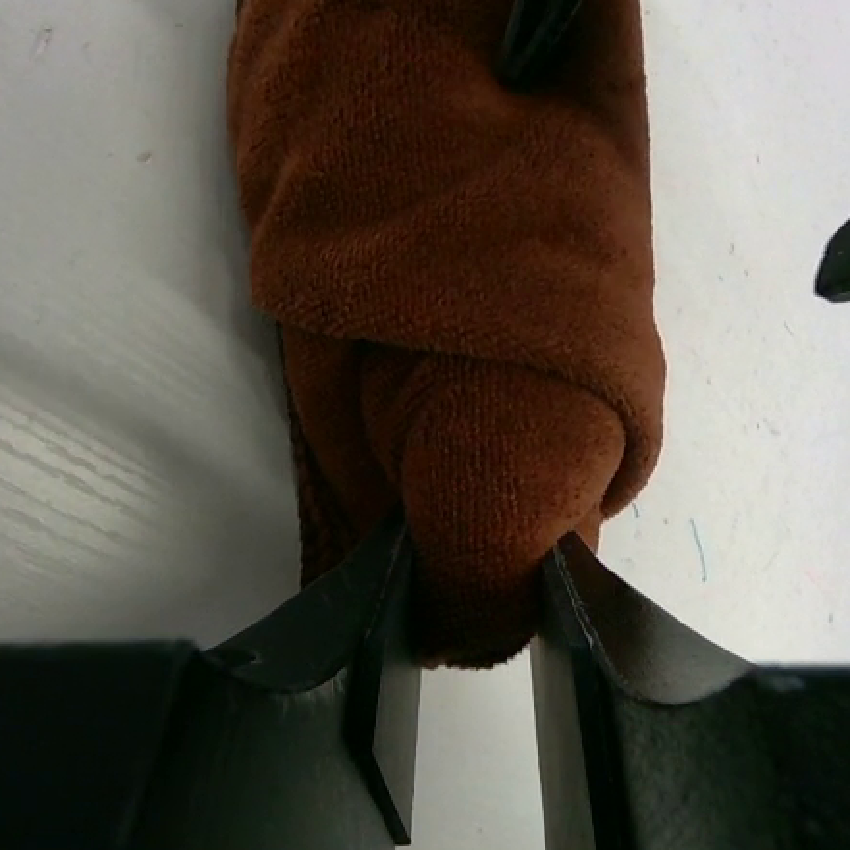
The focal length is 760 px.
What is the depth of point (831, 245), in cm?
13.7
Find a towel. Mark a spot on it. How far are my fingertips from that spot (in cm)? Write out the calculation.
Where the fingertips would meet: pixel (476, 519), depth ≈ 14.9 cm
Towel: pixel (450, 222), depth ≈ 12.0 cm
Forward = object depth − fingertip depth = 12.0 − 14.9 = -2.9 cm
Right of the fingertips ≈ -0.4 cm
Down from the fingertips ≈ -5.0 cm
Distance = √(forward² + right² + down²) = √((-2.9)² + (-0.4)² + (-5.0)²) = 5.8 cm
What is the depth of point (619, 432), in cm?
12.7
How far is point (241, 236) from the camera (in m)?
0.154
